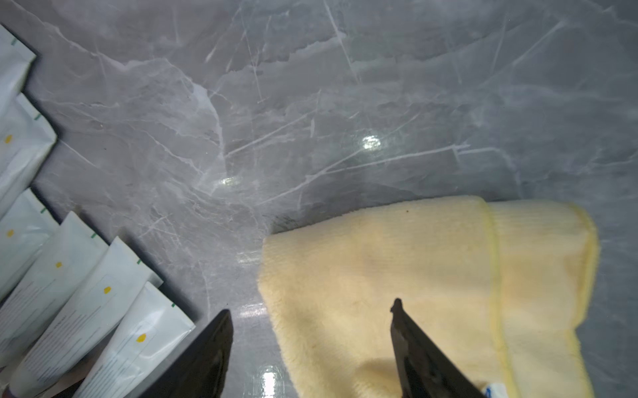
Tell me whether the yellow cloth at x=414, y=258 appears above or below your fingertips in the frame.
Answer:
Above.
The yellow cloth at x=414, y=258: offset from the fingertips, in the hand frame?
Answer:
54 millimetres right, 5 millimetres up and 32 millimetres forward.
